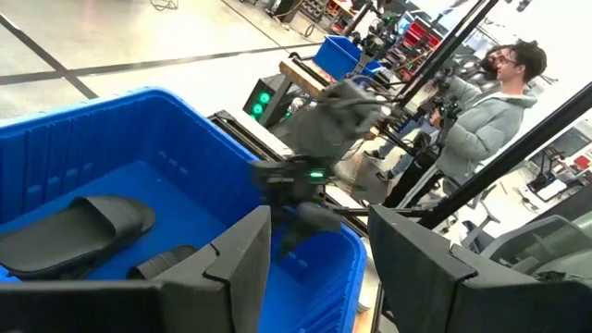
Please report the distance between the lens and the black rubber slide at (x=54, y=250). (in cm) Digits only.
Answer: 38.3
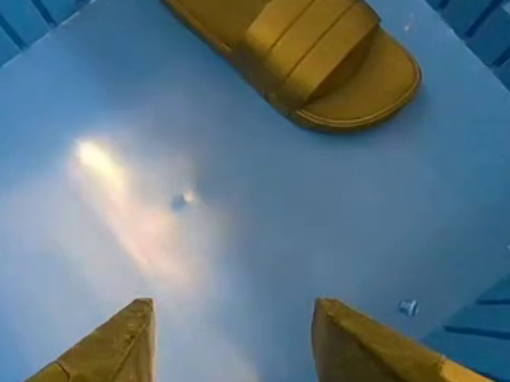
Please report the distance between the lens and the strap at (x=310, y=28). (in cm) Digits only.
Answer: 33.0
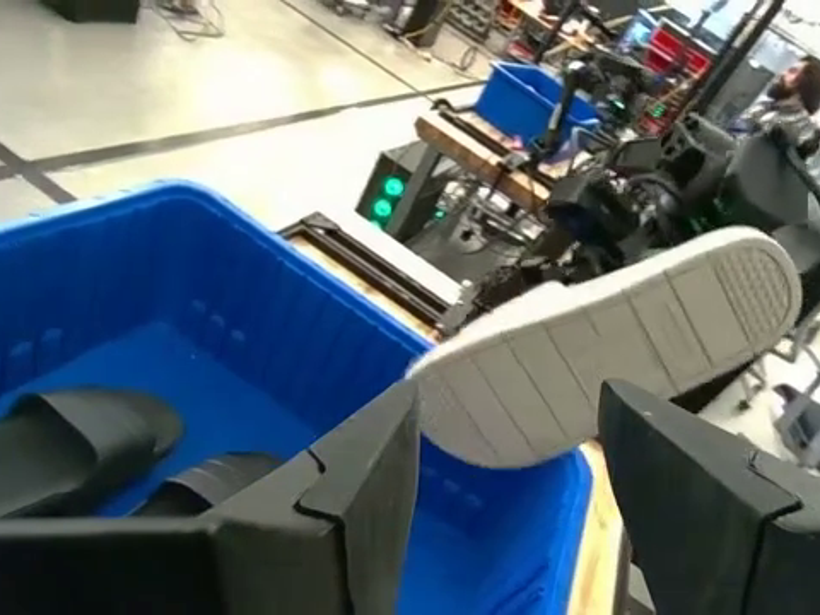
Please report the distance between the lens and the black rubber slide at (x=40, y=467). (in cm) Digits only.
Answer: 40.2
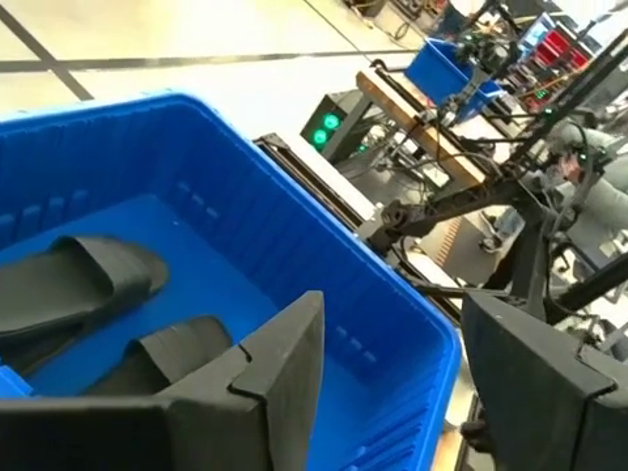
Please report the distance between the lens and the black rubber slide at (x=29, y=305). (in cm) Digits only.
Answer: 38.9
